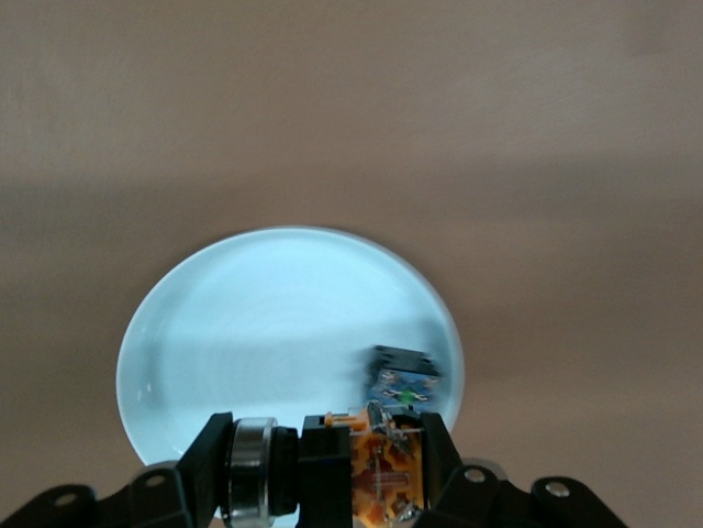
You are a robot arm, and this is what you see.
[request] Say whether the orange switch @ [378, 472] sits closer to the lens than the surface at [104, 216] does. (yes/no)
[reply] Yes
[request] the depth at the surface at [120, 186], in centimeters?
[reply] Around 21.7 cm.
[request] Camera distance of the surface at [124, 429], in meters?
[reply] Estimated at 0.253 m.
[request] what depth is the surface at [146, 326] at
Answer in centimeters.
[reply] The camera is 22.5 cm from the surface at [146, 326].
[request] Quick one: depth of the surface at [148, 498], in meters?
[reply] It's about 0.103 m away.
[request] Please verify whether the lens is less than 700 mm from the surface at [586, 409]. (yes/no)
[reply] Yes
